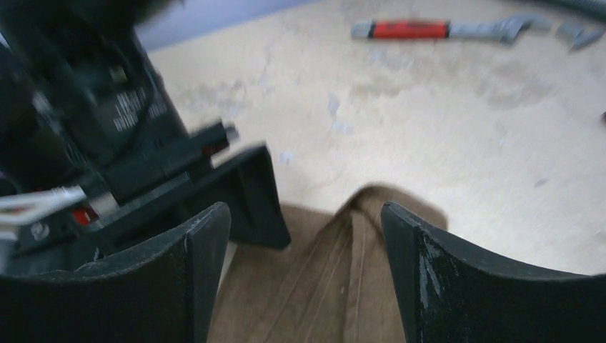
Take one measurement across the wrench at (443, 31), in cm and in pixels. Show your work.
Physical size ≈ 25.7 cm
Edges: (352, 36), (551, 27)
Apparent size = √((551 − 352)² + (36 − 27)²) = 199 px
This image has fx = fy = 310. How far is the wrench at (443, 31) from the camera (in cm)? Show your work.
Depth = focal length × physical size / apparent size = 310 × 25.7 / 199 = 40.0 cm
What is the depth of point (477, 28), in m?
0.411
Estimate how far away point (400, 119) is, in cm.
33.5
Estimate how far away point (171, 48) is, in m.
0.510
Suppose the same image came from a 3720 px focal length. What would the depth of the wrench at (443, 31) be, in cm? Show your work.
Depth = focal length × physical size / apparent size = 3720 × 25.7 / 199 = 480.4 cm
